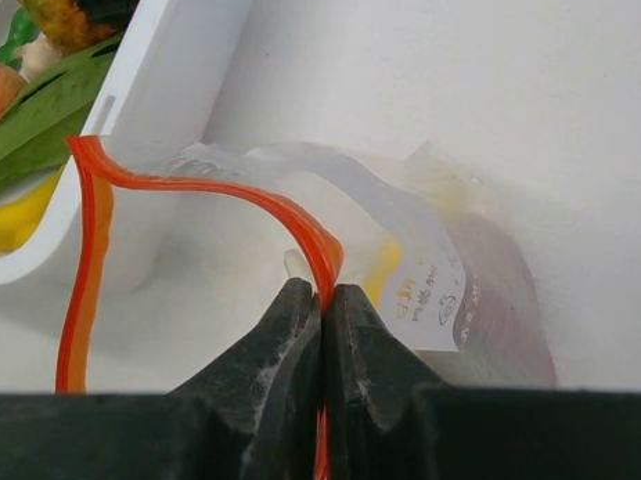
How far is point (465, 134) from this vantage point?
44.5 cm

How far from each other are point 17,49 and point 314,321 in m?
0.557

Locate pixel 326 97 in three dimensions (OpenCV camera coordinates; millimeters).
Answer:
(5, -118, 489)

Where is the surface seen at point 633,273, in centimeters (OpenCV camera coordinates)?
(20.3, 2.1, 38.2)

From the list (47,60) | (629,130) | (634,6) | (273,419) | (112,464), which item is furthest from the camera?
(47,60)

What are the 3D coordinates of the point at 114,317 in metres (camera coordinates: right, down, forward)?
(-0.163, 0.061, 0.477)

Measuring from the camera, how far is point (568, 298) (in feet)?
1.273

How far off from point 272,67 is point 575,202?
0.896ft

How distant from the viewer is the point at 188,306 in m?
0.463

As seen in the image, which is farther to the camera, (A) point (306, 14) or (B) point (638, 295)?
(A) point (306, 14)

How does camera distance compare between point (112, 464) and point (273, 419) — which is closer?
point (112, 464)

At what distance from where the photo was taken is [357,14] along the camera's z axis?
0.508 metres

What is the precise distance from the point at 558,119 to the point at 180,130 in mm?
282

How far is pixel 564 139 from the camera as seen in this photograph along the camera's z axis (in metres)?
0.423

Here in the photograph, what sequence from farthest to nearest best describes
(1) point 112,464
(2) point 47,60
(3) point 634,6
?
(2) point 47,60 > (3) point 634,6 > (1) point 112,464

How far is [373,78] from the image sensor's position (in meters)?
0.483

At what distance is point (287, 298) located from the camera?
0.131m

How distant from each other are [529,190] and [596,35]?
13.7cm

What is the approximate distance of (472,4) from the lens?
1.574 ft

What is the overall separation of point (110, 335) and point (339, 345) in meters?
0.412

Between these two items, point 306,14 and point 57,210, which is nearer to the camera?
point 57,210

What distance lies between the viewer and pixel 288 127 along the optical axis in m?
0.489
